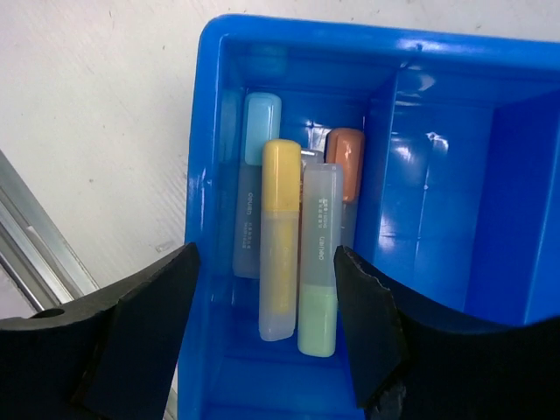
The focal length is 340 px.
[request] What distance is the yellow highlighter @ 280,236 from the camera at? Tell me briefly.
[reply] The camera sees the yellow highlighter @ 280,236 at a depth of 19.8 cm.
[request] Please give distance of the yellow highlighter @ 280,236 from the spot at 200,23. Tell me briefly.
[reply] Straight-line distance, the yellow highlighter @ 280,236 to the spot at 200,23: 14.9 cm.
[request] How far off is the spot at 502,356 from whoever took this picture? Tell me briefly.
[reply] From where the picture was taken, the spot at 502,356 is about 4.4 cm away.
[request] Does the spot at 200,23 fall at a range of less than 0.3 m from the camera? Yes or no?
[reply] yes
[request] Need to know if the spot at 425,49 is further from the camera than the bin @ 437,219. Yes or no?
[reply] no
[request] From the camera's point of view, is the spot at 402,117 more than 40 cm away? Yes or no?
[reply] no
